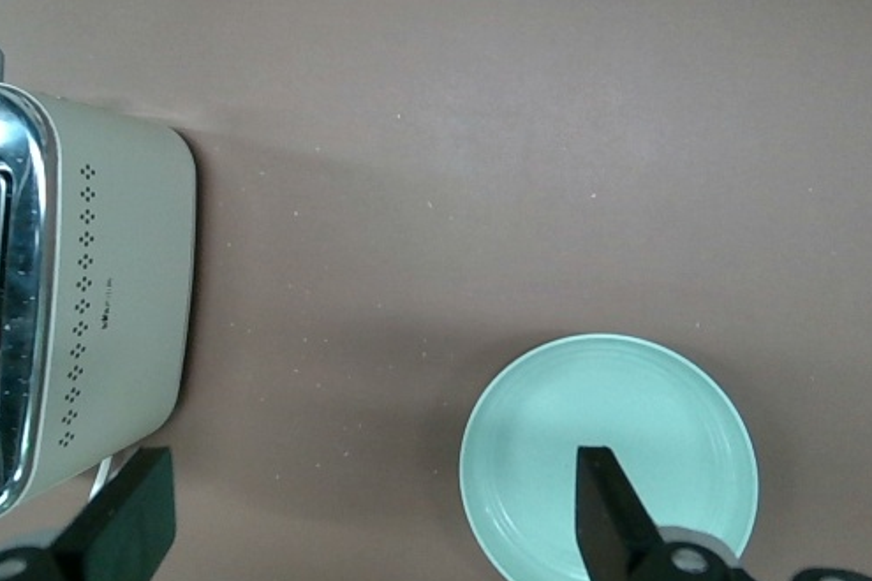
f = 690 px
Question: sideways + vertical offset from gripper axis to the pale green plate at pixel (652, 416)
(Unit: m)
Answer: right by 0.173 m / down by 0.114 m

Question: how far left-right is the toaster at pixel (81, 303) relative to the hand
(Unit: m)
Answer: left by 0.189 m

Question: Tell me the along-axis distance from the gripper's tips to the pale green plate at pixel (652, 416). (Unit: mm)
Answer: 303 mm

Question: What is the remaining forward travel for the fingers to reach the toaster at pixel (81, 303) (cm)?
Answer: 23.3 cm

